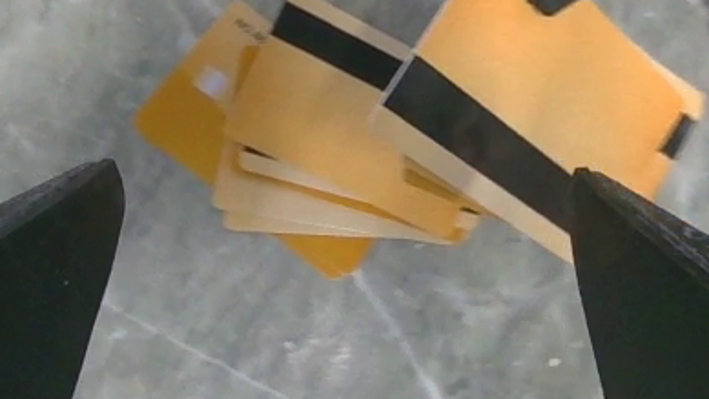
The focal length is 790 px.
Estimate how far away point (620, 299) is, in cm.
11.8
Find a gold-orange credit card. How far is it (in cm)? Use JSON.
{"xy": [527, 97], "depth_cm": 18.1}
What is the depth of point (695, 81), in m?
0.316
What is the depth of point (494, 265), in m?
0.282
